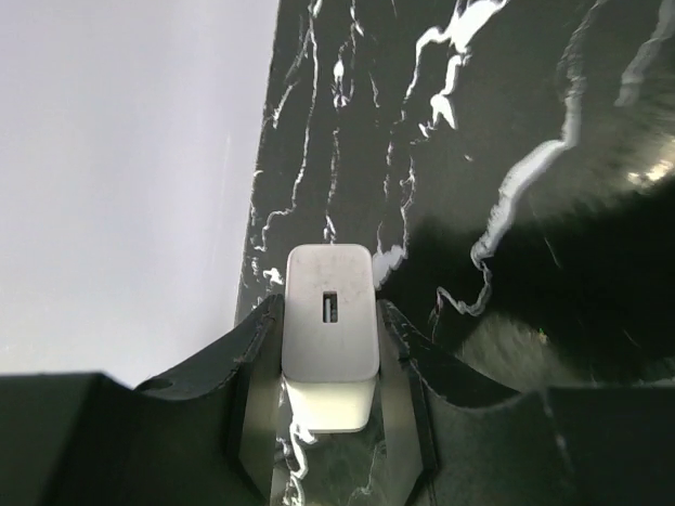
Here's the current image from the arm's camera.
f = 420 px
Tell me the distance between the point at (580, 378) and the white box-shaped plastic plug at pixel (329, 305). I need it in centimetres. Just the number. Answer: 7.9
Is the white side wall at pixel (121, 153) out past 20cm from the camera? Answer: Yes.
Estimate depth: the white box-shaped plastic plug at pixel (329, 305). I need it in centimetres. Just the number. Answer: 13.4
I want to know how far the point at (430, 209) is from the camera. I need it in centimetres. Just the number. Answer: 15.8
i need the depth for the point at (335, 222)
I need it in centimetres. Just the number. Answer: 20.5
